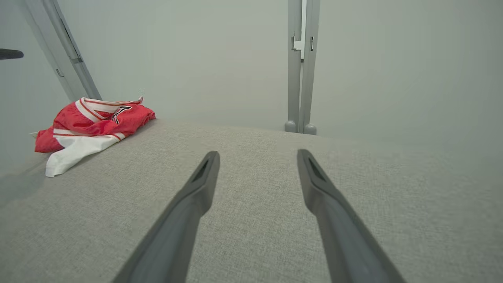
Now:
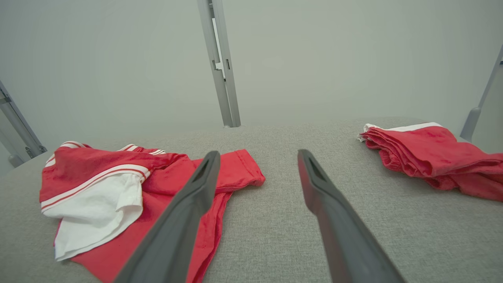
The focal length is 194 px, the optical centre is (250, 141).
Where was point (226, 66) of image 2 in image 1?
[308, 46]
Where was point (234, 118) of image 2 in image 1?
[302, 114]
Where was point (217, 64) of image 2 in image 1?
[297, 43]
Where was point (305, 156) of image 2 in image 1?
on the gripper
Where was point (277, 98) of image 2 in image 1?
[369, 98]
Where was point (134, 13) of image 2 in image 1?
out of view
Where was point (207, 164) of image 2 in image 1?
on the gripper
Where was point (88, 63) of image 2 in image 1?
[152, 29]
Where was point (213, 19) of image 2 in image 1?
out of view
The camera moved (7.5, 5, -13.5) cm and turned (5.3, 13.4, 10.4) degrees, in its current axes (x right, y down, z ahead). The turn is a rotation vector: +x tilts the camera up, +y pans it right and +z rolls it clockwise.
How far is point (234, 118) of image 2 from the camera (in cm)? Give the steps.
In image 1: (302, 114)
Lens distortion: small
With the camera's turn undone = (302, 114) rotated by (-5.3, -13.4, -10.4) degrees = (252, 128)
Shift in x = 252 - 234 = 18 px
Pixels from centre = 252 - 250 = 2 px
Depth = (focal length * move right - pixels from centre * move ahead) / shift = (194 * 7.5 - 2 * (-13.5)) / 18 = (1455 - (-27)) / 18 = 1482 / 18 = 82.3 cm
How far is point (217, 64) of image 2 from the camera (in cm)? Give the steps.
In image 1: (297, 43)
Lens distortion: small
With the camera's turn undone = (297, 43) rotated by (-5.3, -13.4, -10.4) degrees = (234, 64)
Shift in x = 234 - 217 = 17 px
Pixels from centre = 234 - 250 = -16 px
Depth = (focal length * move right - pixels from centre * move ahead) / shift = (194 * 7.5 - (-16) * (-13.5)) / 17 = (1455 - 216) / 17 = 1239 / 17 = 72.9 cm
